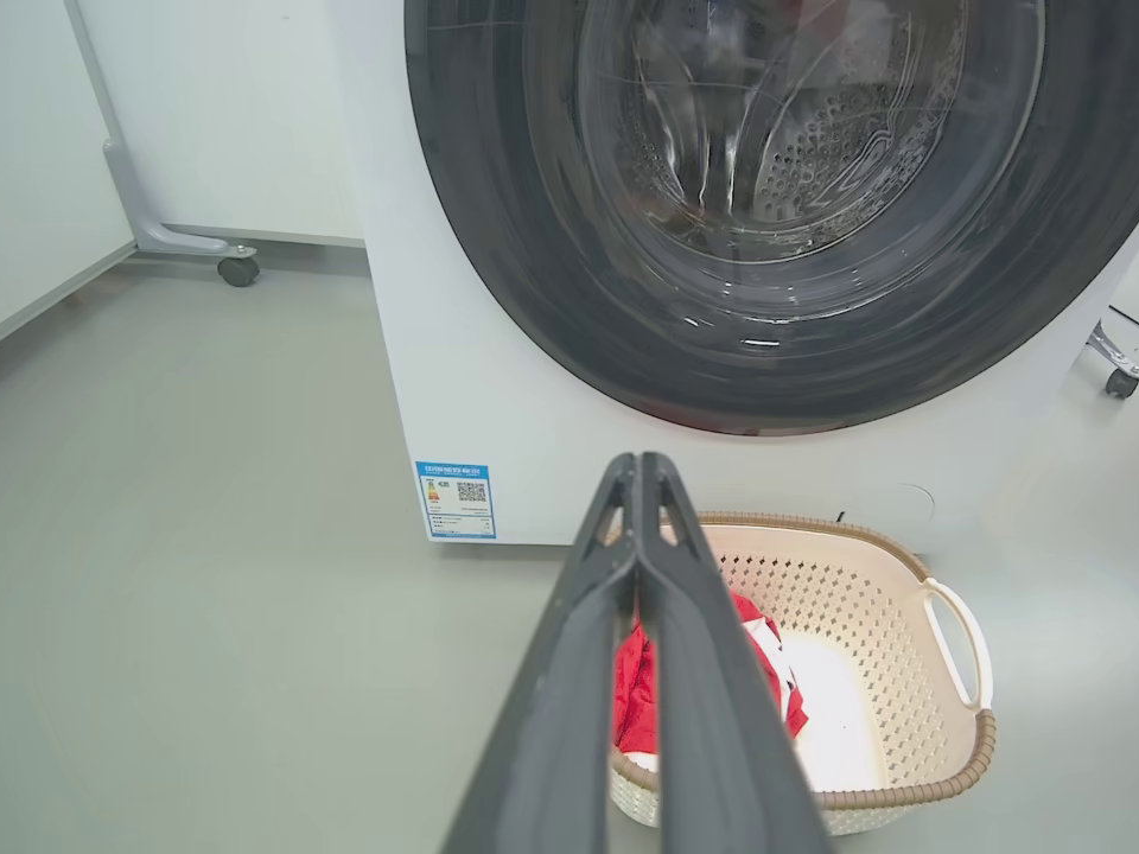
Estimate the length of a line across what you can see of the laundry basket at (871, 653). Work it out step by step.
Real size ≈ 23.1 cm
Edges: (816, 520), (933, 801)
Apparent size = √((933 − 816)² + (801 − 520)²) = 304 px
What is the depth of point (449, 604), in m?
0.605
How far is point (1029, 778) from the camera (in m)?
0.509
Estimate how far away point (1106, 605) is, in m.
0.677
